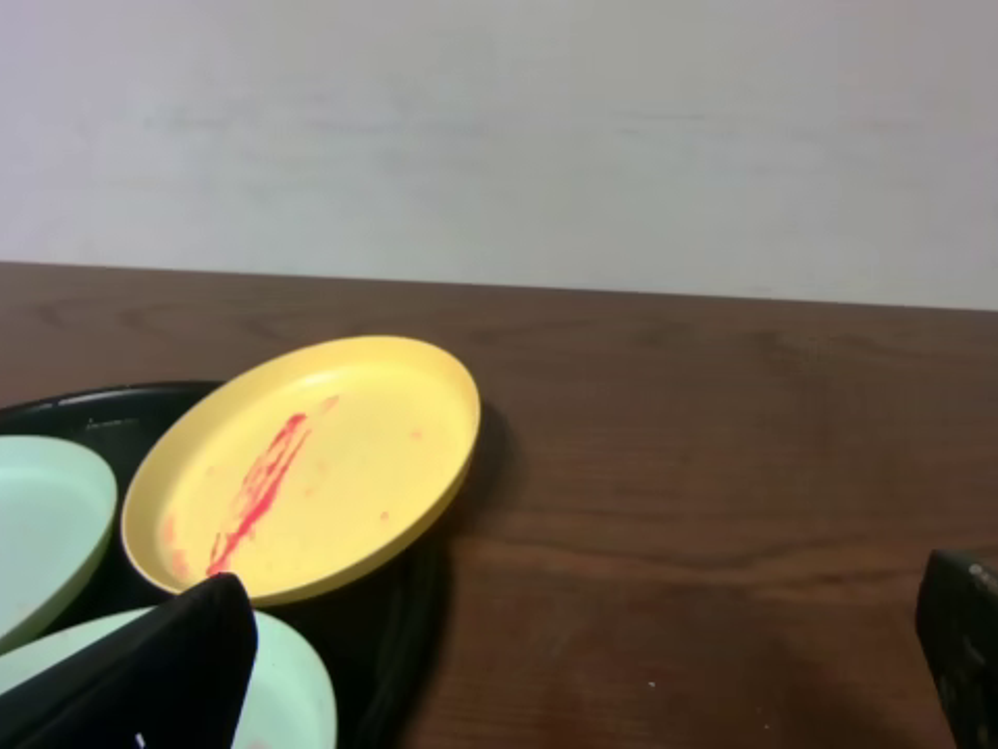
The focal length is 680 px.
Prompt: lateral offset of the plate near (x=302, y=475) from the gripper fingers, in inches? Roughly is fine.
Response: Probably 5 in left.

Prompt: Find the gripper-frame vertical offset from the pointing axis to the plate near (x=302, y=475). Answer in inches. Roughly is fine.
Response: It's 5 in down.

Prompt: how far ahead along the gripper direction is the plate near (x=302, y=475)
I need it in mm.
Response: 223 mm along the approach axis.

